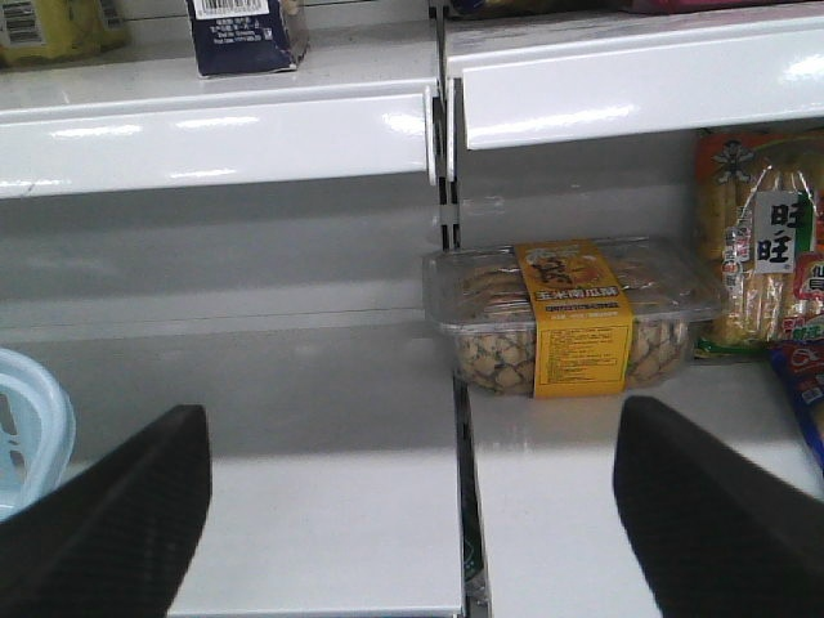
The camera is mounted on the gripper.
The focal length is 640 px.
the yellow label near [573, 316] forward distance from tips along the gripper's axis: 0.345 m
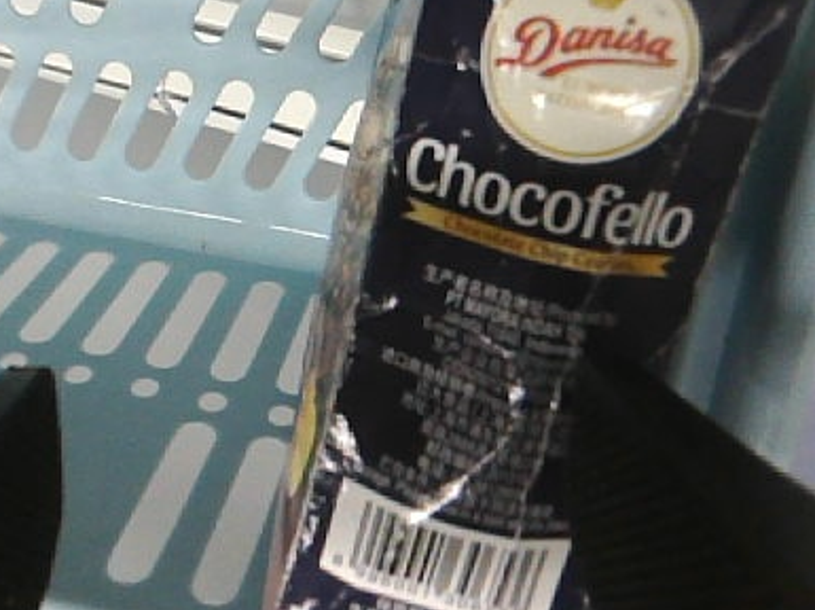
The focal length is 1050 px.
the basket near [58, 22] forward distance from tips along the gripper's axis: 0.186 m
